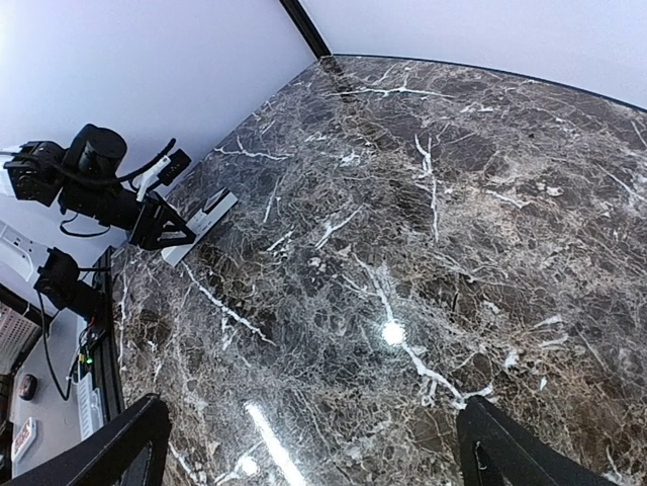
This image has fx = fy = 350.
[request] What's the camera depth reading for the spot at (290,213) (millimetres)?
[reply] 447
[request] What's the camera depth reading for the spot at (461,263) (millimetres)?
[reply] 284
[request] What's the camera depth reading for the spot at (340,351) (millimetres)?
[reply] 296
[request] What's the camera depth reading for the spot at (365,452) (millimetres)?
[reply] 231
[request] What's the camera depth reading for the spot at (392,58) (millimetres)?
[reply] 577
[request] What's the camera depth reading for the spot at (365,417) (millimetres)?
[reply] 248
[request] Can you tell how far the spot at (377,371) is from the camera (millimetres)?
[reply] 268
